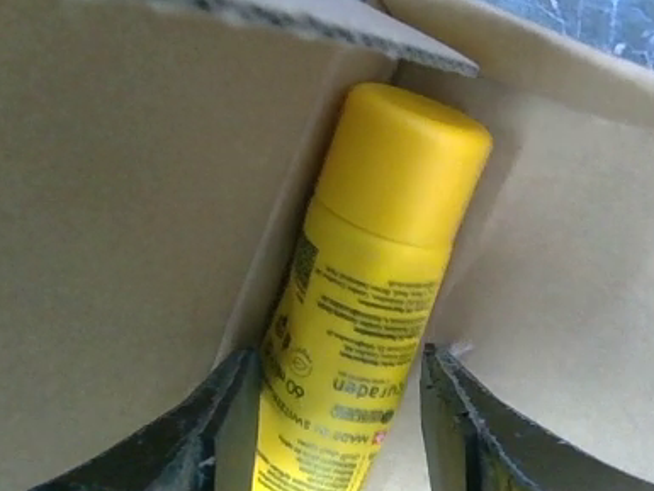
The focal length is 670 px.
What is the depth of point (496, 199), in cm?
14.1
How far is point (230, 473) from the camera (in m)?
0.10
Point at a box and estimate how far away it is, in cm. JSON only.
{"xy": [649, 240], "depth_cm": 13.3}
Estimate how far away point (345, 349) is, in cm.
13.5
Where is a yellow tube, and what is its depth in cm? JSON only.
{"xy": [408, 155], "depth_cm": 12.1}
